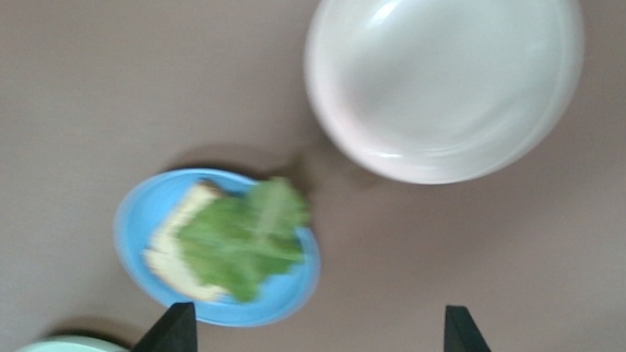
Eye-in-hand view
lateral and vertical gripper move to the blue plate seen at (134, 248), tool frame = 21.0 centimeters left, then 6.2 centimeters down
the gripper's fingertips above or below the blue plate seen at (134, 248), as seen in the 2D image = below
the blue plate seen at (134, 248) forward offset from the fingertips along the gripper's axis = 26.5 centimeters
